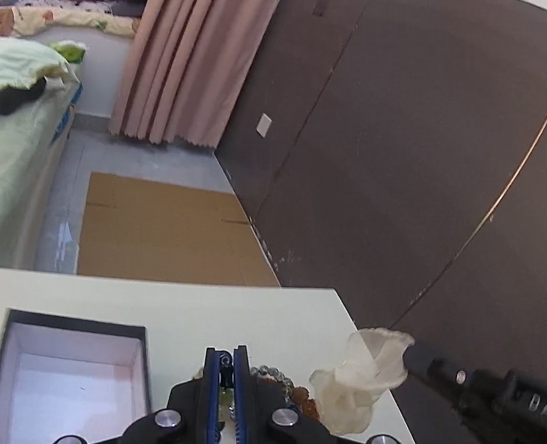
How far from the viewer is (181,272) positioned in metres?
0.98

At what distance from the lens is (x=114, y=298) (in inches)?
10.94

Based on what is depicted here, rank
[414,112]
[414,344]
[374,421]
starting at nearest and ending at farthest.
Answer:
[414,344], [374,421], [414,112]

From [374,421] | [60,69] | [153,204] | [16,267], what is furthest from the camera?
[153,204]

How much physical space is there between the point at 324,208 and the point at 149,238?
590mm

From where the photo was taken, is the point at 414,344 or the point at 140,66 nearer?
the point at 414,344

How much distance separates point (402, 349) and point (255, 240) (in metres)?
1.15

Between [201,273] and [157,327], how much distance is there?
2.488ft

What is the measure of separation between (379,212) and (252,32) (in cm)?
116.6

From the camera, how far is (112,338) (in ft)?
0.66

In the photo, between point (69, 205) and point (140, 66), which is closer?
point (69, 205)

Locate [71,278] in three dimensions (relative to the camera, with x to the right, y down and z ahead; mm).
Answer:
(-198, 51, 270)

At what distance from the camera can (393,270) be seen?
2.533 ft

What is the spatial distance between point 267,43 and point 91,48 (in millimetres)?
870

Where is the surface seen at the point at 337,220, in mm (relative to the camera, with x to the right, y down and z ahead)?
(194, -7, 974)

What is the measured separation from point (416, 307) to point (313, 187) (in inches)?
21.29

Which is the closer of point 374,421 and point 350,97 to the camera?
point 374,421

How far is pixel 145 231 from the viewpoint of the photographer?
3.482ft

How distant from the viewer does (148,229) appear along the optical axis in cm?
107.4

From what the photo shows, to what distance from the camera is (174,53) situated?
1.34 m

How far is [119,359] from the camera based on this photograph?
217 millimetres

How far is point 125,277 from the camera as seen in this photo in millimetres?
862

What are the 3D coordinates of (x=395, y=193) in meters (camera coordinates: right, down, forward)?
(0.320, -0.081, 0.804)
